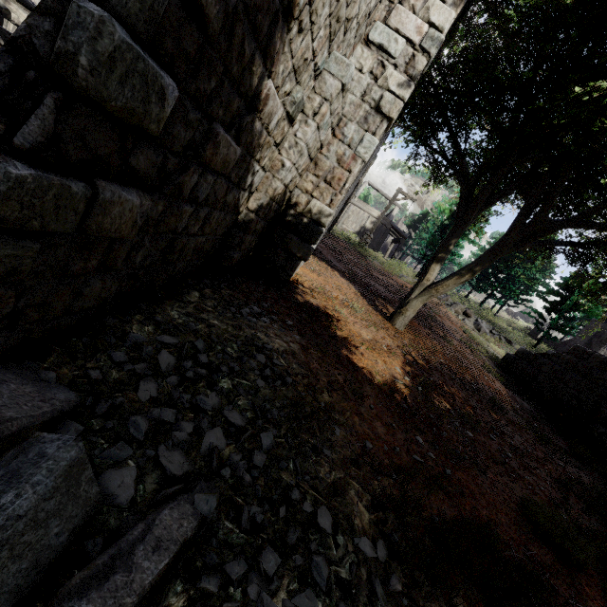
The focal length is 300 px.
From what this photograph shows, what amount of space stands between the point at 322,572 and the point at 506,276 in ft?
121

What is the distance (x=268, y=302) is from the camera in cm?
568

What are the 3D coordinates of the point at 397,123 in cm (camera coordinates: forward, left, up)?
(909, -283, 538)

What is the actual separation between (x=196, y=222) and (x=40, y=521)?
3.12 metres

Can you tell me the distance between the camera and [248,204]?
5234mm

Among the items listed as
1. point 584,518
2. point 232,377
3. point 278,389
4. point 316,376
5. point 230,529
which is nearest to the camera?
point 230,529

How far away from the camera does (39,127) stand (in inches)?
61.3

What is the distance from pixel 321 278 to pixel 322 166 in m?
3.51

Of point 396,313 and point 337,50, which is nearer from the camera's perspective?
point 337,50

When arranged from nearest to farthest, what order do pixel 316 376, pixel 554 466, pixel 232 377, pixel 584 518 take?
pixel 232 377, pixel 316 376, pixel 584 518, pixel 554 466

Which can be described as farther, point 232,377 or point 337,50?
point 337,50

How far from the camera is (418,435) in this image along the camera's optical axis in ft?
14.6

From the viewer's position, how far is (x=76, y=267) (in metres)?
2.28

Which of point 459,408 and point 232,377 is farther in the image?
point 459,408

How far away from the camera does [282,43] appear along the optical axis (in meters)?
3.23

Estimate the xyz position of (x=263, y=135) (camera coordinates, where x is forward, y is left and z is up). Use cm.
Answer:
(406, 54, 225)

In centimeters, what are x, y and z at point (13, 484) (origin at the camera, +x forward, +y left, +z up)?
(134, 128, -80)

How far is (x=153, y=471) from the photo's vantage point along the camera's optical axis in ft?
6.94

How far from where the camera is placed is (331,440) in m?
3.38

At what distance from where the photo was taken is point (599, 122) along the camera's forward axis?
5.77 metres

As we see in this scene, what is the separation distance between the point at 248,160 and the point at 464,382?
6879mm

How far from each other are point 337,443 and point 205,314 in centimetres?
235

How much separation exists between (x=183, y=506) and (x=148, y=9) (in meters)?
2.91
